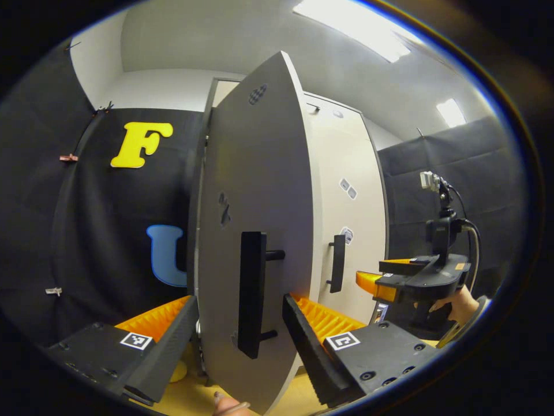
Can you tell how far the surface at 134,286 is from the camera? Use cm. roughly 49.9 cm
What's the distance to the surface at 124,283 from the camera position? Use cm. roughly 48.2 cm
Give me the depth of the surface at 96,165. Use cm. roughly 51.0 cm
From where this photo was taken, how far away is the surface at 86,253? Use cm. roughly 42.8 cm
